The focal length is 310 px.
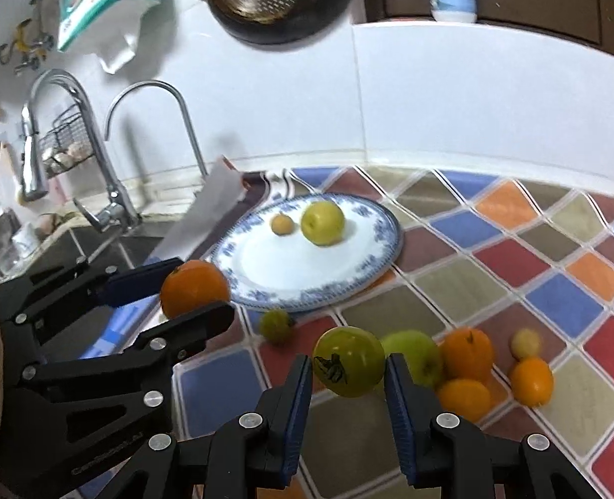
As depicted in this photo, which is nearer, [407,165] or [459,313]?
[459,313]

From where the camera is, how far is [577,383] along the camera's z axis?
0.148m

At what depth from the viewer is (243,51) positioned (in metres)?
0.398

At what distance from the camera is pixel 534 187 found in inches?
12.67

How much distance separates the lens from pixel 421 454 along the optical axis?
5.8cm

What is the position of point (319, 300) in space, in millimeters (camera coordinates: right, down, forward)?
(11, 44, 265)

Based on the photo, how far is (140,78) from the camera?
48.2 centimetres

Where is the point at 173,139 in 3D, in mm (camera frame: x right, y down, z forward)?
(-269, -221, 548)

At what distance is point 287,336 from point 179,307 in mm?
112

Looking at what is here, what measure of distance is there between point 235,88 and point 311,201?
0.753ft

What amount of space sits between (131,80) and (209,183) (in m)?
0.340

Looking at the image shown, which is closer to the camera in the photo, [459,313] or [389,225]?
[459,313]

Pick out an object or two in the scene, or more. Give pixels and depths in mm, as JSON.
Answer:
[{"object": "small green fruit", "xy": [277, 326], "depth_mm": 241}, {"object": "small yellow fruit", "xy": [525, 342], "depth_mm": 173}, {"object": "green tomato", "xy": [350, 360], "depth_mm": 113}, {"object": "big green apple", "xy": [419, 357], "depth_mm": 164}, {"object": "colourful diamond cloth", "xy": [594, 315], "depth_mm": 188}, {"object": "plate", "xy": [379, 255], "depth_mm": 305}]

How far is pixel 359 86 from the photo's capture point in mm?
377

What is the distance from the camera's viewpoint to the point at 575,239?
278 mm

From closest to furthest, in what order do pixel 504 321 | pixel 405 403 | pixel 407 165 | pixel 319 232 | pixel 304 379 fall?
1. pixel 405 403
2. pixel 304 379
3. pixel 504 321
4. pixel 319 232
5. pixel 407 165

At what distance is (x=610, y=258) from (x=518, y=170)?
17.5 centimetres

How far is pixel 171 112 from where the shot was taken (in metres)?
0.510
